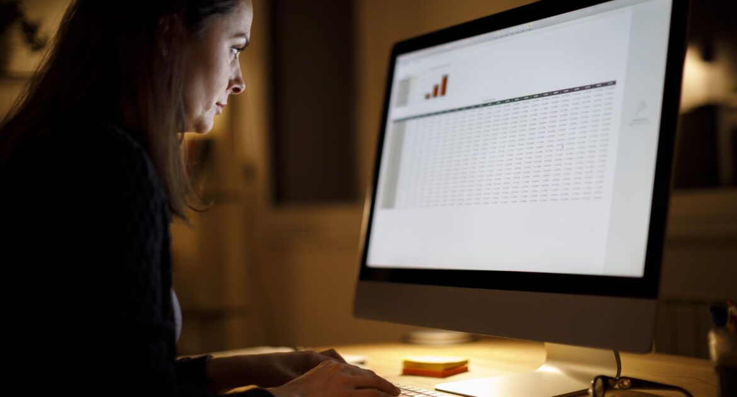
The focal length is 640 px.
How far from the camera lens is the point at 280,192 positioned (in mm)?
2900

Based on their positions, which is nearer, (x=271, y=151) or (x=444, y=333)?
(x=444, y=333)

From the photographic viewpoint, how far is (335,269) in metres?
2.68

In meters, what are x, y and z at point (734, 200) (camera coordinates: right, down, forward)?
(0.90, 0.00, 1.58)

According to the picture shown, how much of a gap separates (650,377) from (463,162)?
0.41 metres

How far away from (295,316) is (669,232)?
5.29 ft

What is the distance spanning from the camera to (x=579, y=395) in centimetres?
80

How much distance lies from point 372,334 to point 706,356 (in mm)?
1270

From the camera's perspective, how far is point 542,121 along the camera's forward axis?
861 mm

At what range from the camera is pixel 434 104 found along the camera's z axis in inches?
40.9

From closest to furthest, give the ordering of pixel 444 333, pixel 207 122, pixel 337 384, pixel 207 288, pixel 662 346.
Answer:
pixel 337 384, pixel 207 122, pixel 444 333, pixel 662 346, pixel 207 288

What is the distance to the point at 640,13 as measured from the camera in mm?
794

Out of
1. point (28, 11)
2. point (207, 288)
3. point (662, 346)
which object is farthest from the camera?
point (207, 288)

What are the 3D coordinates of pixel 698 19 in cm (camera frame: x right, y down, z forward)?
(87, -47, 170)

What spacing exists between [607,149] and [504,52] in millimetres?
247

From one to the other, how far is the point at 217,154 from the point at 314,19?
2.44ft

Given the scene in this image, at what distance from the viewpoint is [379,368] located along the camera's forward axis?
3.46ft

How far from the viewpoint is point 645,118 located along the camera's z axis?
29.6 inches

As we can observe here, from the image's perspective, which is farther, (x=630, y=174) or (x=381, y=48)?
(x=381, y=48)

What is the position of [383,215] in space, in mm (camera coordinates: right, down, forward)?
(25, 28, 1096)

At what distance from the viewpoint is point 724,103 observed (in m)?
1.62

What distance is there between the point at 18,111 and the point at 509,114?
64cm

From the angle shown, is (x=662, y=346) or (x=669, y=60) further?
(x=662, y=346)
